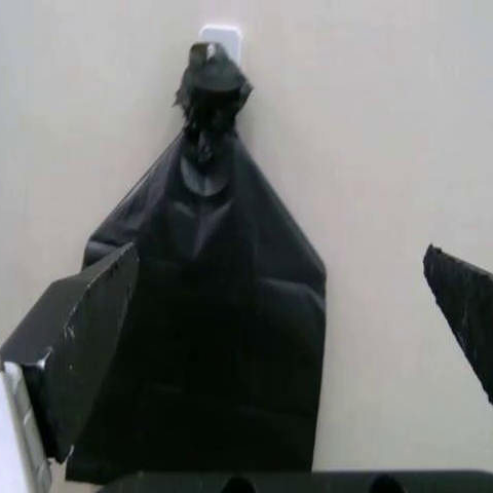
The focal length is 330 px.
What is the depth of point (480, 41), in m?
0.339
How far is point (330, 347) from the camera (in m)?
0.395
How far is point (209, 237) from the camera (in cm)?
38.6
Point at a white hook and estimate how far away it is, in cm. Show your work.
Pixel: (219, 39)
Edge pixels: (205, 25), (241, 48)
Apparent size = sqrt((241 - 205)**2 + (48 - 25)**2) = 43 px
True size ~ 4.8 cm
Distance from the camera = focal length * true size / apparent size = 330 * 4.8 / 43 = 36.8 cm
